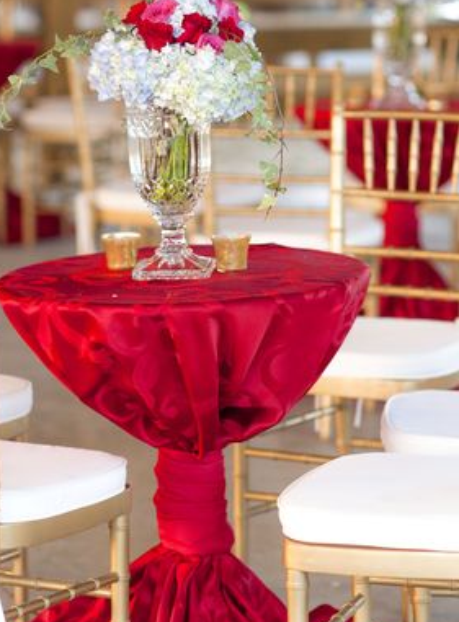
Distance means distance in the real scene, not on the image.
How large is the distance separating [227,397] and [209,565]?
456mm

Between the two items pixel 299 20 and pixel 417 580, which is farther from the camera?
pixel 299 20

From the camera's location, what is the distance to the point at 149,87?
15.0ft

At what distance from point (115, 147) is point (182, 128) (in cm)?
845

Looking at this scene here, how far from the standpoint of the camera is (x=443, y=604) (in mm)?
5739

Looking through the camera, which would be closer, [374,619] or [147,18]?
[147,18]

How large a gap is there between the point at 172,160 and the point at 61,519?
79 centimetres

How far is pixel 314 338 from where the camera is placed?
444 centimetres

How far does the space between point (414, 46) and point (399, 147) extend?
1.10 metres

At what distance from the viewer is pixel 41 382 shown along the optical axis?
8475 millimetres

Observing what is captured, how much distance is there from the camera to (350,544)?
3.95 meters

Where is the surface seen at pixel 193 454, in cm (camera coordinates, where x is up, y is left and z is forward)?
(-24, 6, 470)

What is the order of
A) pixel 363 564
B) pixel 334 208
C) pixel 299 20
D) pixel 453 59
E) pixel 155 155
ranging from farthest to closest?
pixel 299 20 > pixel 453 59 > pixel 334 208 > pixel 155 155 > pixel 363 564

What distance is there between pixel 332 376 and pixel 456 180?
1.32 meters

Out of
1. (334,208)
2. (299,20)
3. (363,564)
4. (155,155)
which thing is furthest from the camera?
(299,20)

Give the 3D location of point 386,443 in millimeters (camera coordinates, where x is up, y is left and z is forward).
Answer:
(-223, -264, 4742)

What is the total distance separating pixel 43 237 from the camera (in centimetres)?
1252

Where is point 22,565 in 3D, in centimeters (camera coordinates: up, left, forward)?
(-48, 39, 528)

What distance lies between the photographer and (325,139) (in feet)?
24.9

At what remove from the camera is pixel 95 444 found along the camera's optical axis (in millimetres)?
7391

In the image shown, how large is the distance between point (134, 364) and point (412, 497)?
1.74ft

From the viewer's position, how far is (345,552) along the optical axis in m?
3.95

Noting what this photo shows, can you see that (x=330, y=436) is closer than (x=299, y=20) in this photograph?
Yes
